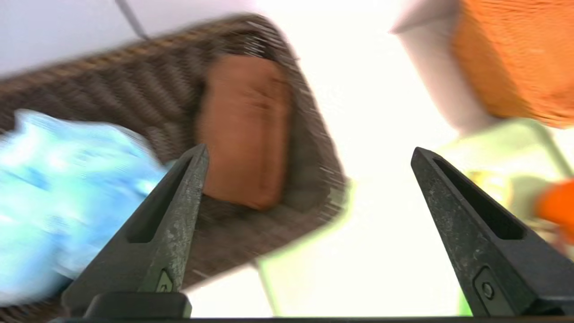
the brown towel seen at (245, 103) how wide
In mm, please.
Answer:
78
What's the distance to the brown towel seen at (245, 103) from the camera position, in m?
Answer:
0.241
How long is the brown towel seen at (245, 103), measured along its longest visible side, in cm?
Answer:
12.5
